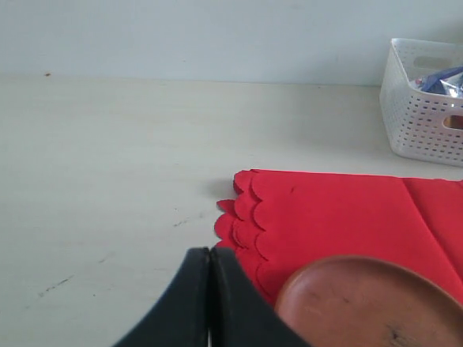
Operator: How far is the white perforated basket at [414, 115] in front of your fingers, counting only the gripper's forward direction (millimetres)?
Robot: 340 millimetres
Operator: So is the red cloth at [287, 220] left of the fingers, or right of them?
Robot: Right
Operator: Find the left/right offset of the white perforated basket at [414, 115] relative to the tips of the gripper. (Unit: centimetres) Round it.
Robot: Right 23 centimetres
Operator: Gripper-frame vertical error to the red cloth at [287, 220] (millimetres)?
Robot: Down 101 millimetres
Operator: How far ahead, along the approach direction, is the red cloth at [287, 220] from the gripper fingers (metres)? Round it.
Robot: 0.23 metres
